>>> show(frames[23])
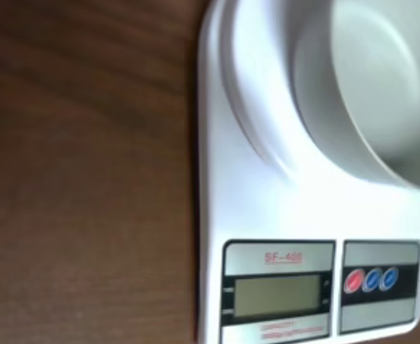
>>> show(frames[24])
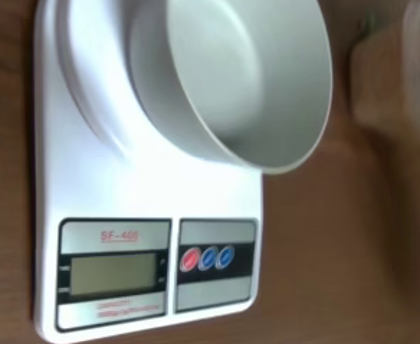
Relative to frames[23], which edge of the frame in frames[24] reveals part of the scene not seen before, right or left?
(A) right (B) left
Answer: A
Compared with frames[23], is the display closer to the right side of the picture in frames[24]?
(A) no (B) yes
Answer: A
